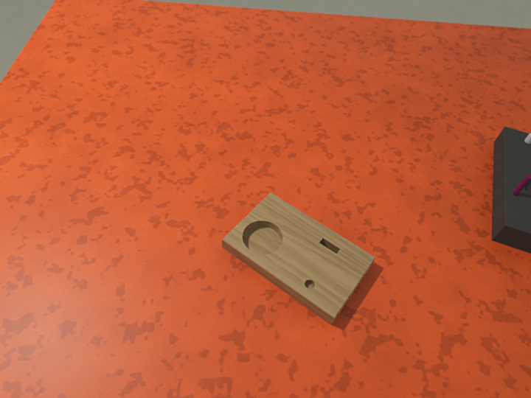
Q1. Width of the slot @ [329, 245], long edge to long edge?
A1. 0.5 cm

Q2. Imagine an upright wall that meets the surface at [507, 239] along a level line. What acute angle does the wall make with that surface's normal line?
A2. 90°

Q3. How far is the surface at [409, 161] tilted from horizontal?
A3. 0°

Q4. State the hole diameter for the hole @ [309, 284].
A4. 0.7 cm

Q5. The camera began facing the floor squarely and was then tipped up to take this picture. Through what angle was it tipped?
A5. 40°

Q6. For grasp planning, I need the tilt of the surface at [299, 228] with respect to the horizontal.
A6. 0°

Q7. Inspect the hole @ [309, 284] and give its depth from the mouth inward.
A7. 0.4 cm

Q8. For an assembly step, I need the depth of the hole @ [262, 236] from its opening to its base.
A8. 0.7 cm

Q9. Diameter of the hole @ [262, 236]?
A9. 2.8 cm

